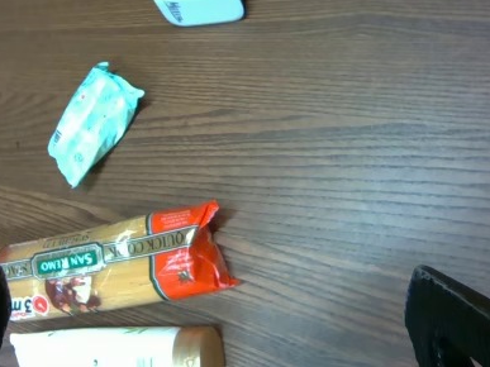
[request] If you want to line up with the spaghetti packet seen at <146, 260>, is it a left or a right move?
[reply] left
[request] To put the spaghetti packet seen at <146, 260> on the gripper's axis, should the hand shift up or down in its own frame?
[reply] down
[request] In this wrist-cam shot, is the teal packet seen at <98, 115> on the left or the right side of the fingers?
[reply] left
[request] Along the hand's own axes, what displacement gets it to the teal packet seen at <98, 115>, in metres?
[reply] left: 0.117, down: 0.090 and forward: 0.337
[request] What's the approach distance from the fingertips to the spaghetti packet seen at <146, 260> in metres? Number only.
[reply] 0.208
